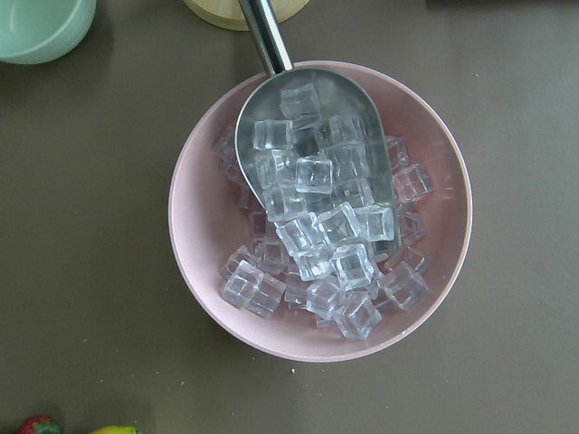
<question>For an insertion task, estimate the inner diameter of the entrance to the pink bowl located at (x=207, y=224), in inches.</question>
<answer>7</answer>
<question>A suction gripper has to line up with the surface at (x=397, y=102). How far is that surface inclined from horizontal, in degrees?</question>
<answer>75</answer>
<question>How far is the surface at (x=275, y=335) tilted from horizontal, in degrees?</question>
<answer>79</answer>
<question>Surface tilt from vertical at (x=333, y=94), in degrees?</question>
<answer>39</answer>
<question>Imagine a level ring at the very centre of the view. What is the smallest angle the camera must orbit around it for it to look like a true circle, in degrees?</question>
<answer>6</answer>
